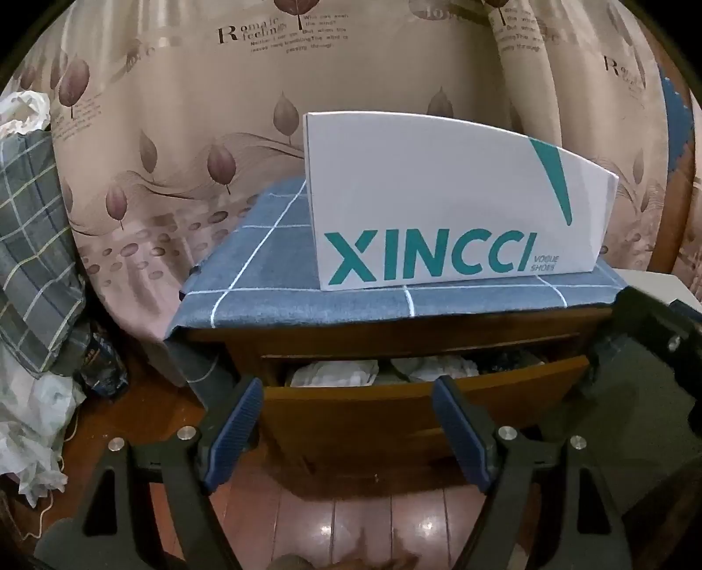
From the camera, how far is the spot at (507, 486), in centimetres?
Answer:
4.9 cm
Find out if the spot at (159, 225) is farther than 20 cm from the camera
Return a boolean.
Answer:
true
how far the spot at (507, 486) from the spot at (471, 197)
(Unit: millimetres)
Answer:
227 mm
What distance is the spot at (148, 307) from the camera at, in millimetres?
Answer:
555 mm
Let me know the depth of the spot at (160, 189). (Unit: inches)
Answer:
18.0 in
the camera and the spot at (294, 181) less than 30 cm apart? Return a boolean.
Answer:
false
